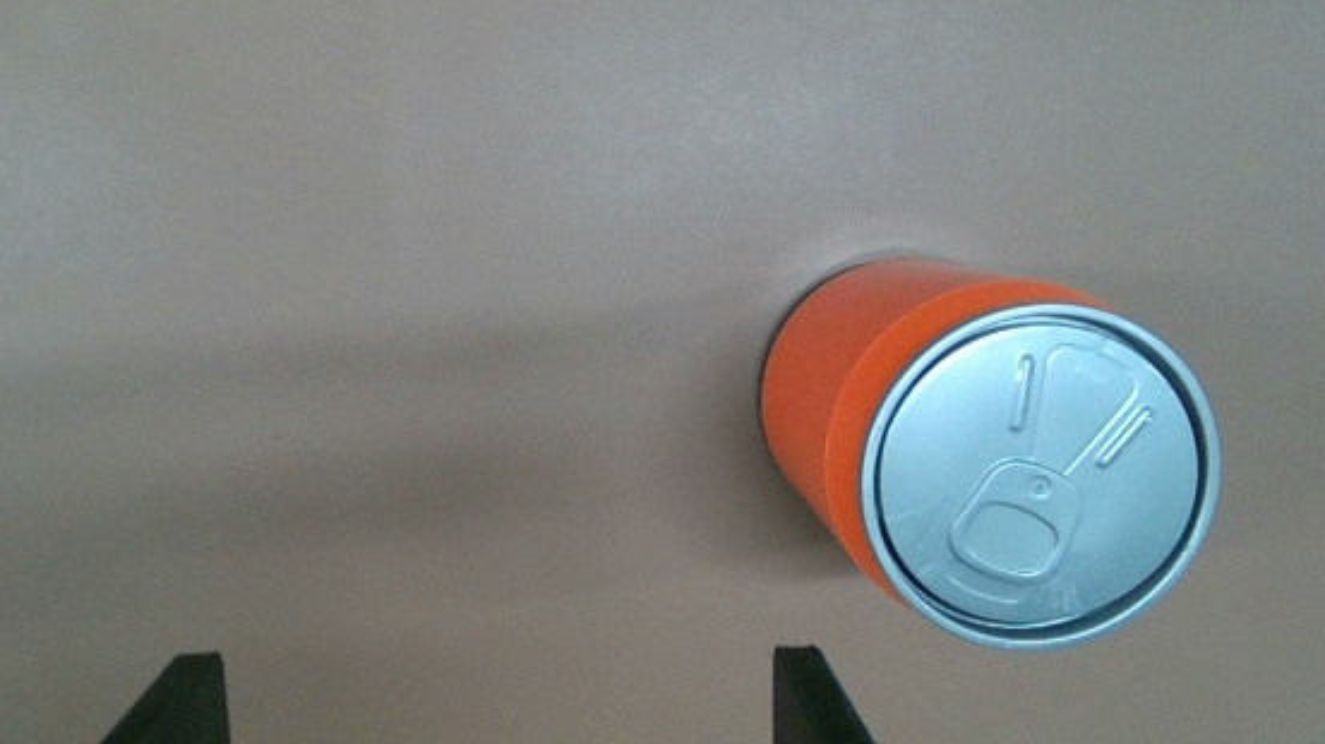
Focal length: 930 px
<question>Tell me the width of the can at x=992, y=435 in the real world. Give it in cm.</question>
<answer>16.5 centimeters</answer>
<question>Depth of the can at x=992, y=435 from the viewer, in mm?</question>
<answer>428 millimeters</answer>
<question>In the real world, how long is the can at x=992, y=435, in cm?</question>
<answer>25.0 centimeters</answer>
